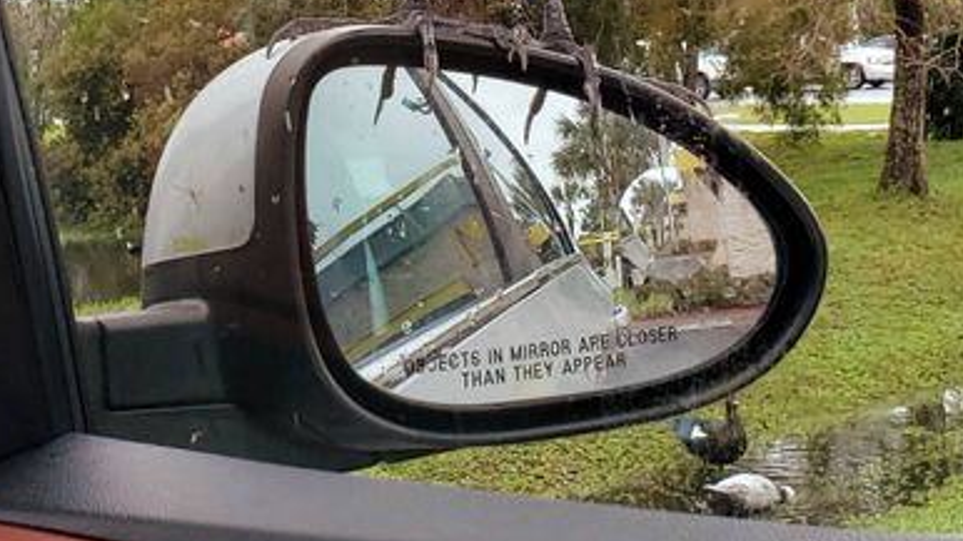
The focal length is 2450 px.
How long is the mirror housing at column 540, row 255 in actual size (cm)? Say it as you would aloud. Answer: twenty-two centimetres
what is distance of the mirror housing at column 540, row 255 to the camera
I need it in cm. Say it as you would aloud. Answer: seventy-eight centimetres
